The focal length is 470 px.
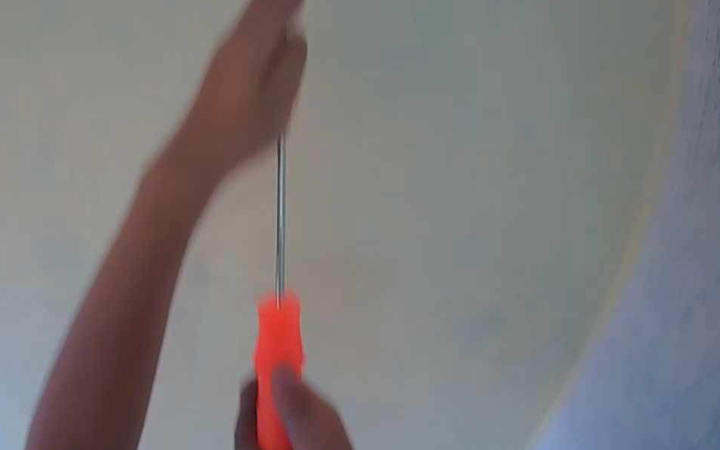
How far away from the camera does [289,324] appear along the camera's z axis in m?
0.294

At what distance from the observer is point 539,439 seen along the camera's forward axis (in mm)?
676

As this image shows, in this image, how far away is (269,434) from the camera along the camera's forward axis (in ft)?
0.917

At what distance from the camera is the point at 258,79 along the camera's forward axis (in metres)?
0.270

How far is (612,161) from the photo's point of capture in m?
0.542

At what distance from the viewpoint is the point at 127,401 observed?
25.4cm

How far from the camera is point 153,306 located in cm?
26.4
